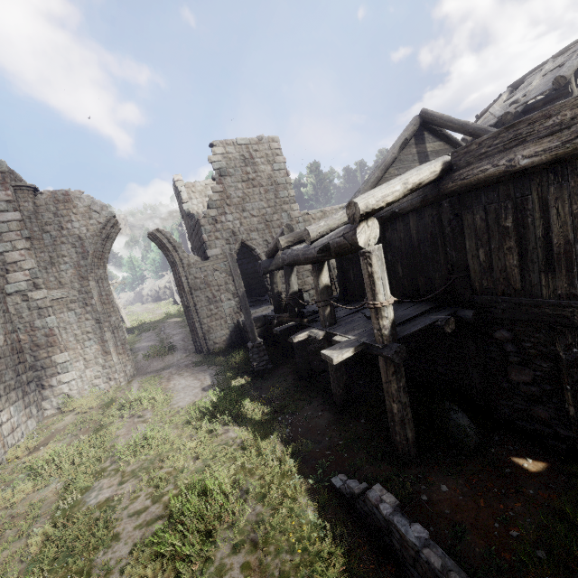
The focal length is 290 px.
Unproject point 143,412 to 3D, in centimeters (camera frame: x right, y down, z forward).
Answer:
(-506, 428, 1003)

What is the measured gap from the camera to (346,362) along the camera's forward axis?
1015 cm

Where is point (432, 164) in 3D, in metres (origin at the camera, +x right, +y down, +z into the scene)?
(2.79, -2.42, 5.63)

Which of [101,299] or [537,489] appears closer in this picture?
[537,489]

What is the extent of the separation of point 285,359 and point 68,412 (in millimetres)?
9228

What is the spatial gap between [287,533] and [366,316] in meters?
4.60

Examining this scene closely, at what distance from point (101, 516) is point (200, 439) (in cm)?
235

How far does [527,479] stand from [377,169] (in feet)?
31.5

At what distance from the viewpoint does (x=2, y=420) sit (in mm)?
9469

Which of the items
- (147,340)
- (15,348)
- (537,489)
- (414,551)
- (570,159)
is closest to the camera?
(414,551)

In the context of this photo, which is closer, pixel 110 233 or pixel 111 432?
pixel 111 432

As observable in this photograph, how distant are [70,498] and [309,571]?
6.03 m

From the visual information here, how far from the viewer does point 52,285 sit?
1263 cm

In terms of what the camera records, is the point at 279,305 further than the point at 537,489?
Yes

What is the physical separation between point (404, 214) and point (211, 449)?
746cm

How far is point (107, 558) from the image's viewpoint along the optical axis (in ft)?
16.3

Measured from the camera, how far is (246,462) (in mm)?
6336

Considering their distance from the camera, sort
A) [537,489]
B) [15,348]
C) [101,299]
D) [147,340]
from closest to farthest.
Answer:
[537,489] → [15,348] → [101,299] → [147,340]

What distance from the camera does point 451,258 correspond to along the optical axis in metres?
6.05

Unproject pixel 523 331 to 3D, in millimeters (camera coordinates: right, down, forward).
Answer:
(4185, 766, 5160)

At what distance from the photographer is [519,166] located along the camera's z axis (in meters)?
4.58

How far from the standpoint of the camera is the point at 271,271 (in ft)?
38.0

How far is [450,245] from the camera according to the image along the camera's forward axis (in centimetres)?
599
